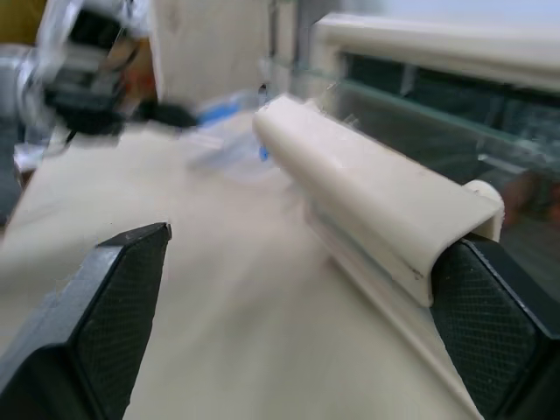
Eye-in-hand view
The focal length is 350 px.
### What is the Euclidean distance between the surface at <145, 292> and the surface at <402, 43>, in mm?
183

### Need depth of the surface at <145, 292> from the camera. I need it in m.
0.08

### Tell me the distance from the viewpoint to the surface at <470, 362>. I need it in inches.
3

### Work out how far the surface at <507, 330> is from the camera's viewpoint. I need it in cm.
6

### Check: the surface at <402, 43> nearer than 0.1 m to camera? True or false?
false

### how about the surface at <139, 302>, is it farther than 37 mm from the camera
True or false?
true

